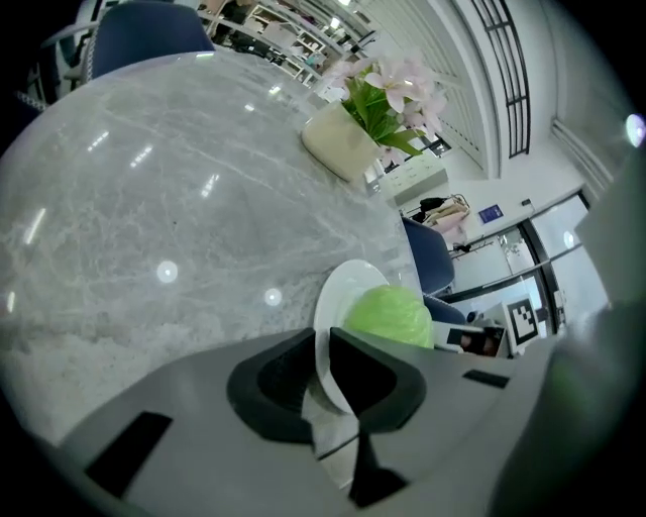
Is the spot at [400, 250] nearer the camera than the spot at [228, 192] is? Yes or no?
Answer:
no
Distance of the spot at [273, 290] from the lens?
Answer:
about 12.3 cm
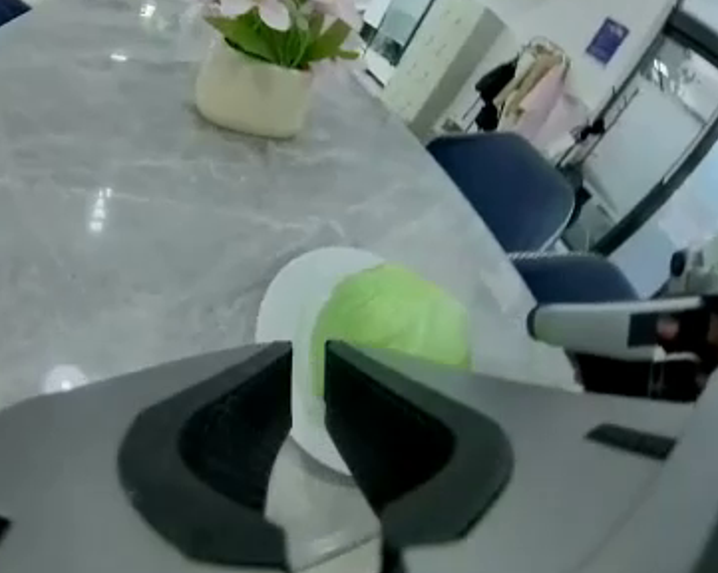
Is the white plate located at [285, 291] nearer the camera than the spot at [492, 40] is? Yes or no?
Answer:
yes
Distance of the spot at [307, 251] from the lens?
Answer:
about 21.8 cm
